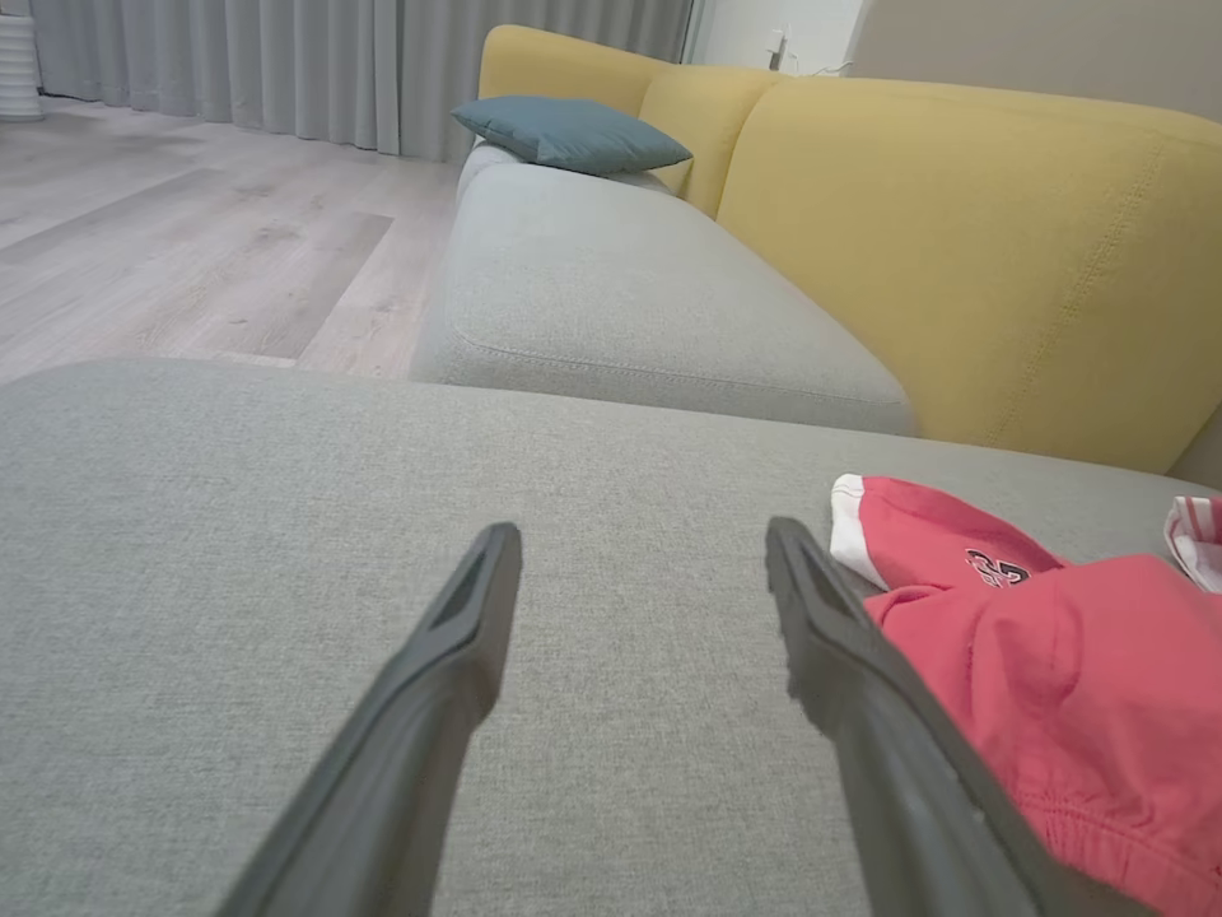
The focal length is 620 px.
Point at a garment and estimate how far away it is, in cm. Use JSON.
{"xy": [1190, 746], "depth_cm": 16.3}
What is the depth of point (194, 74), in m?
2.90
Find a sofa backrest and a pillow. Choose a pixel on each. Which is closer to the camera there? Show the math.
Sofa backrest: at (1049, 243), depth ≈ 61.5 cm
Pillow: at (573, 135), depth ≈ 150.5 cm
Depths: 61.5 < 150.5
Answer: sofa backrest
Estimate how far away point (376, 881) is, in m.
0.06
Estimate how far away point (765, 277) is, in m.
0.97
